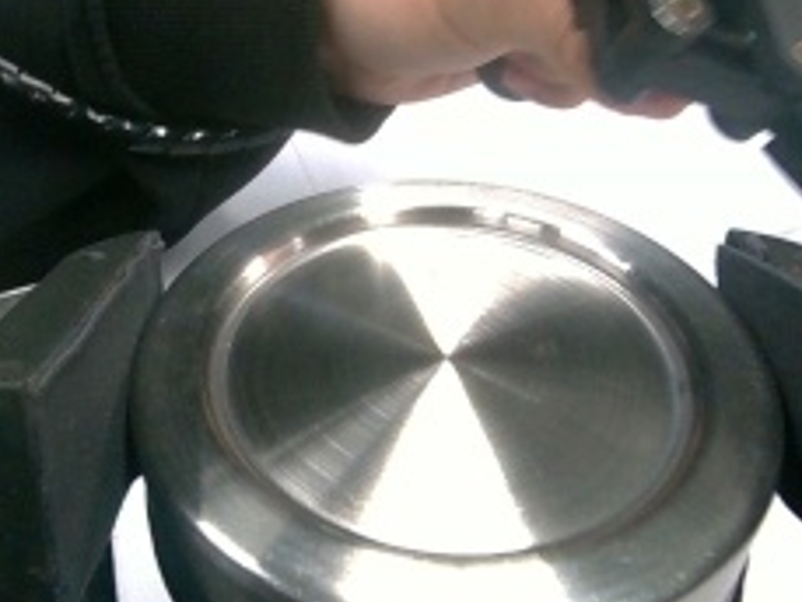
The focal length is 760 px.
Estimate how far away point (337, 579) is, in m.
0.063
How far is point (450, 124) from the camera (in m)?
0.400
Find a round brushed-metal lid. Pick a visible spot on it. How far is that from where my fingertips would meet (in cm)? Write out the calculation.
Where the fingertips would meet: pixel (430, 278), depth ≈ 11.2 cm
Round brushed-metal lid: pixel (457, 418), depth ≈ 7.6 cm
Ahead = object depth - fingertip depth = 7.6 - 11.2 = -3.6 cm
Right of the fingertips ≈ 0.0 cm
Down from the fingertips ≈ 1.2 cm
Straight-line distance = sqrt(ahead^2 + right^2 + down^2) = sqrt((-3.6)^2 + 0.0^2 + 1.2^2) = 3.8 cm
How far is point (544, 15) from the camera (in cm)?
16.9
